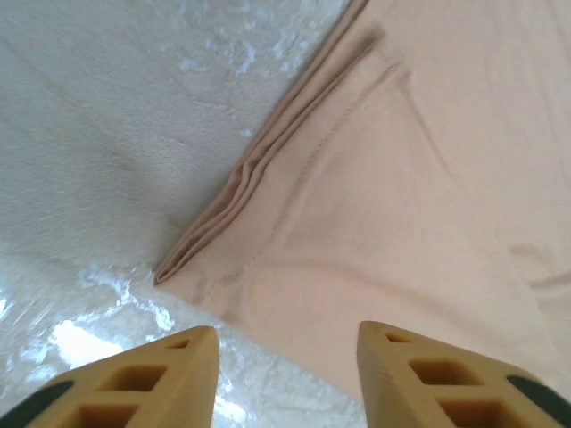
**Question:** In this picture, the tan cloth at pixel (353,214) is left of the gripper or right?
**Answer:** right

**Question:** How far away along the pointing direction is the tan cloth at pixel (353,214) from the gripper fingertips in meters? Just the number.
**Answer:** 0.076

